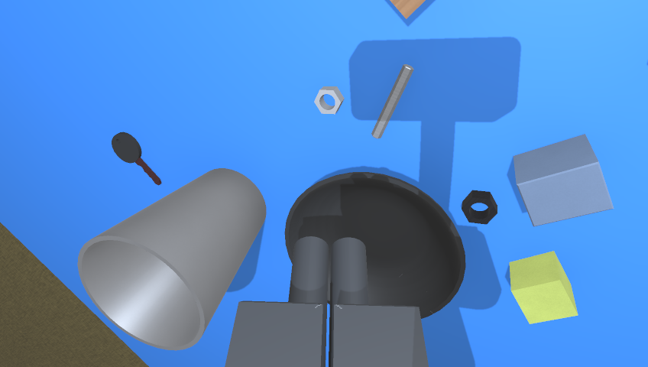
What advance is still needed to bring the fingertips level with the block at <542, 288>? I'd say 3.1in.
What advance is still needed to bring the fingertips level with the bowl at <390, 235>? I'd say 5.2in.
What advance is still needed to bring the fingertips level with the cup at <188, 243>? I'd say 3.3in.
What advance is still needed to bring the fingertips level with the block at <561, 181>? I'd say 3.5in.
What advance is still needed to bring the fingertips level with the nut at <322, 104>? I'd say 6.4in.
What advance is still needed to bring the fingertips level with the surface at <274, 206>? I'd say 6.5in.
